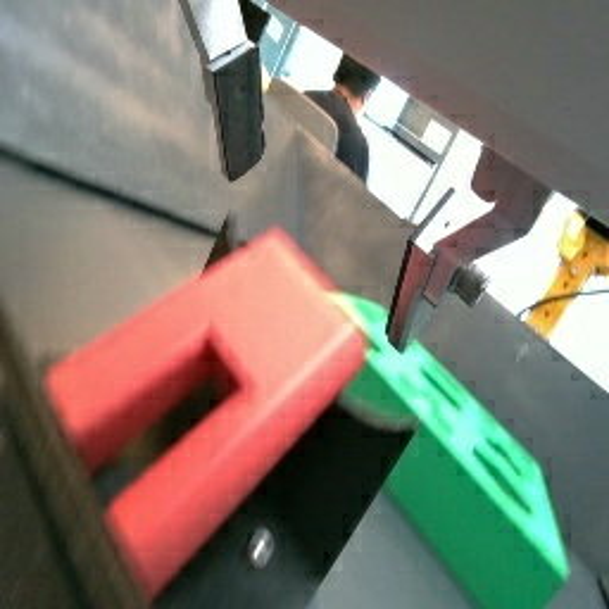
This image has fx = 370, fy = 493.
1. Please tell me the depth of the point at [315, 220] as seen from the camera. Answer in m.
0.65 m
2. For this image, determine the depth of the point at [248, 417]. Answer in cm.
12 cm
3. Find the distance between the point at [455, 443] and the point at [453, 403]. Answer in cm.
12 cm
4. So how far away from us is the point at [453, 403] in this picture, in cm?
38 cm
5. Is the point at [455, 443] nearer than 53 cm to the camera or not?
Yes
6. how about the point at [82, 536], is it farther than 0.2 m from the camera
No
